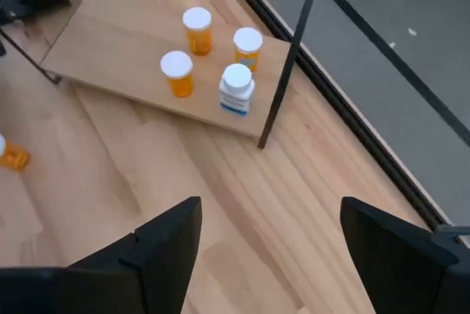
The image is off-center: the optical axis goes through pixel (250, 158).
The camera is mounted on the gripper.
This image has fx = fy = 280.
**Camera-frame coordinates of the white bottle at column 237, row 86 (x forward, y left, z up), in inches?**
[15.4, 0.5, 3.9]

